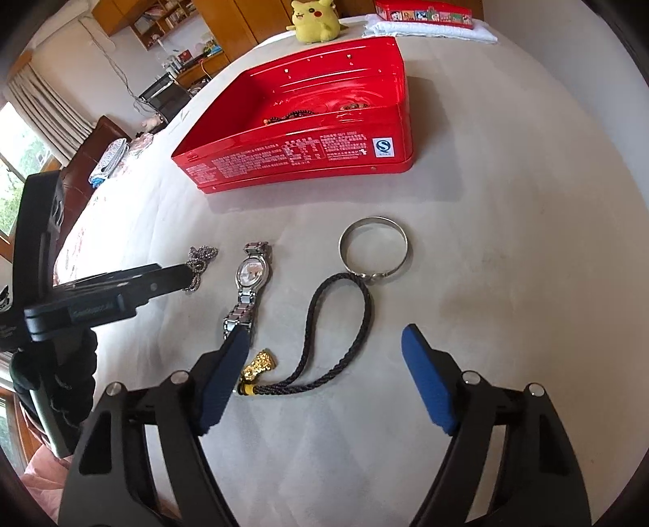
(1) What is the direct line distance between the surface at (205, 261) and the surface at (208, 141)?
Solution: 17.0 cm.
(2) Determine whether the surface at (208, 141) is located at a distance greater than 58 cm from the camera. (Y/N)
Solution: N.
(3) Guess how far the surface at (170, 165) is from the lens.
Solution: 36.0 cm.
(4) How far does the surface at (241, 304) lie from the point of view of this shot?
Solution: 18.3 cm.
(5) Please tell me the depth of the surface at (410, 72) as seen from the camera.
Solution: 27.7 cm.
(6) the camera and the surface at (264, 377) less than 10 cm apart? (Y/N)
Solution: N.
